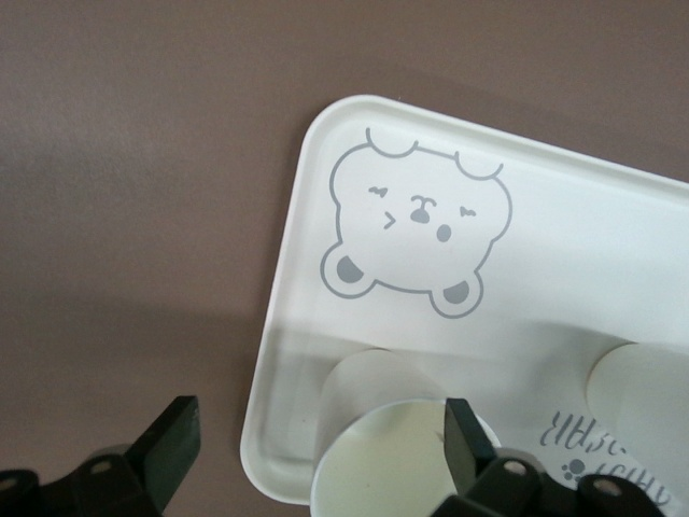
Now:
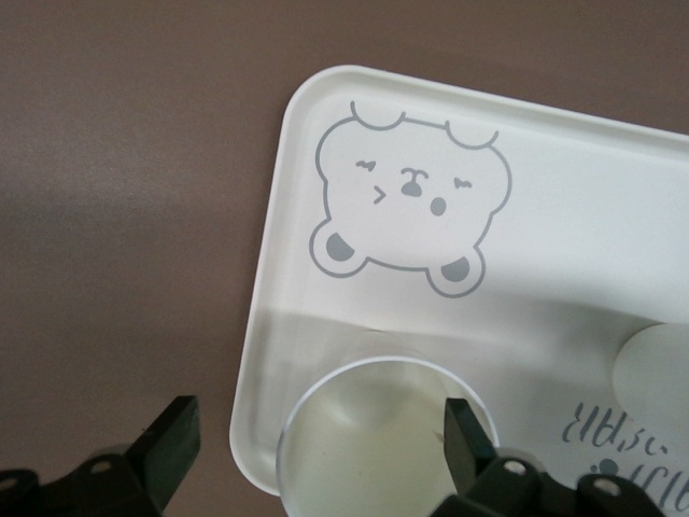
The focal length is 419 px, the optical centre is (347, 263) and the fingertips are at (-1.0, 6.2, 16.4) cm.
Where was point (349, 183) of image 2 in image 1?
[361, 208]
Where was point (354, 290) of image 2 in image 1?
[362, 310]
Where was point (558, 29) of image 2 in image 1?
[561, 68]
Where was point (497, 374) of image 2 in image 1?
[487, 387]
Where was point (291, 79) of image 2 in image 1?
[307, 101]
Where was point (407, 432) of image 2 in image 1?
[409, 444]
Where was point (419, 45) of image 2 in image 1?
[433, 75]
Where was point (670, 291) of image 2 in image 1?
[642, 314]
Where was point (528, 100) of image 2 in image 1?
[532, 138]
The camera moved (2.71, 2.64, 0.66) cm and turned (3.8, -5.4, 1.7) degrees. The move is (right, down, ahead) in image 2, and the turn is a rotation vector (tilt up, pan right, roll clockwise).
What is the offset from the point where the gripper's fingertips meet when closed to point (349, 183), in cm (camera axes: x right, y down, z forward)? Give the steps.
Same point in image 1: (361, 208)
Lens distortion: small
Without the rotation = (361, 208) rotated by (-3.8, 5.4, -1.7) degrees = (399, 235)
Shift in y = 235 - 183 = 52 px
Pixels from centre = 235 - 263 = -28 px
Depth = (focal length · move down - pixels from centre · move ahead) / shift = (419 · 2.64 - (-28) · 0.66) / 52 = (1106.16 - (-18.48)) / 52 = 1124.64 / 52 = 21.6 cm
Right of the camera = (x - centre x) · depth / focal length = (349 - 347) · 21.6 / 419 = 0.1 cm
Down from the camera = (y - centre y) · depth / focal length = (183 - 263) · 21.6 / 419 = -4.1 cm
From the fingertips = (right, down, depth) - fingertips = (0.1, -4.1, 21.6) - (-1.0, 6.2, 16.4) = (1.1, -10.3, 5.2) cm
Is that point where the fingertips would close? no
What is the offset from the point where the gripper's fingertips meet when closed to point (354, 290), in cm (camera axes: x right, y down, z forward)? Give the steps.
Same point in image 1: (362, 310)
Lens distortion: small
Without the rotation = (362, 310) rotated by (-3.8, 5.4, -1.7) degrees = (404, 338)
Shift in x = 404 - 354 = 50 px
Pixels from centre = 404 - 347 = 57 px
Depth = (focal length · move right - pixels from centre · move ahead) / shift = (419 · 2.71 - 57 · 0.66) / 50 = (1135.49 - 37.62) / 50 = 1097.87 / 50 = 22.0 cm
Right of the camera = (x - centre x) · depth / focal length = (354 - 347) · 22.0 / 419 = 0.4 cm
Down from the camera = (y - centre y) · depth / focal length = (290 - 263) · 22.0 / 419 = 1.4 cm
From the fingertips = (right, down, depth) - fingertips = (0.4, 1.4, 22.0) - (-1.0, 6.2, 16.4) = (1.4, -4.8, 5.6) cm
Is that point where the fingertips would close? no
